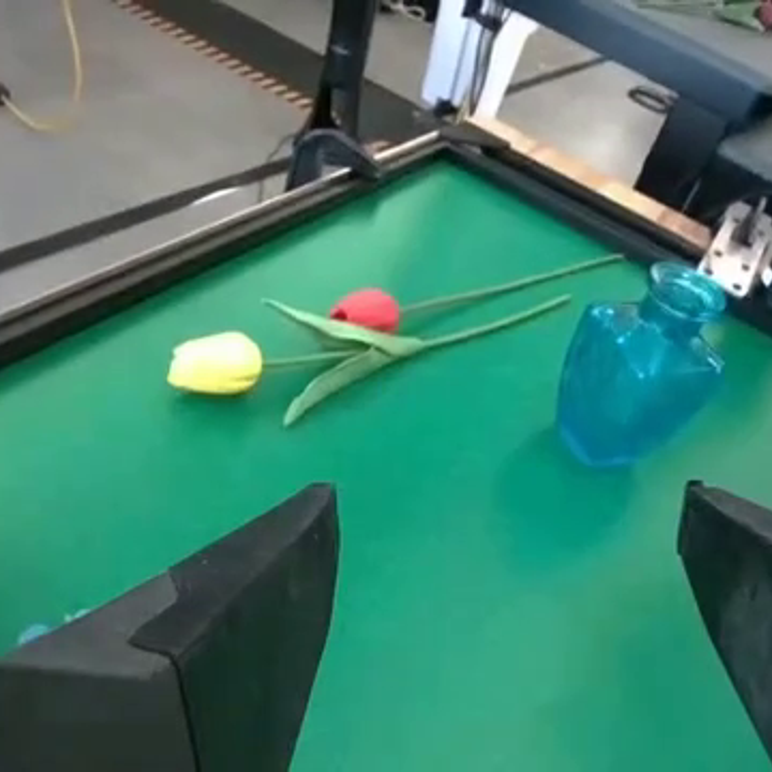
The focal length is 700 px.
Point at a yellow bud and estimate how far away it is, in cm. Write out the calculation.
Location: (219, 361)
Edge pixels: (172, 363), (262, 363)
Apparent size = 262 - 172 = 90 px
Real size ≈ 4.7 cm
Distance = focal length · real size / apparent size = 700 · 4.7 / 90 = 36.6 cm
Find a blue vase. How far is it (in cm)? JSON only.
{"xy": [644, 365], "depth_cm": 37.7}
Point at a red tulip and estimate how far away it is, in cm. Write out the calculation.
Location: (367, 307)
Edge pixels: (341, 300), (399, 315)
Apparent size = √((399 - 341)² + (315 - 300)²) = 60 px
Real size ≈ 3.9 cm
Distance = focal length · real size / apparent size = 700 · 3.9 / 60 = 45.5 cm
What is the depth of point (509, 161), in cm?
73.5
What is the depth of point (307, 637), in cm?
8.9
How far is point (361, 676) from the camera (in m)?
0.30
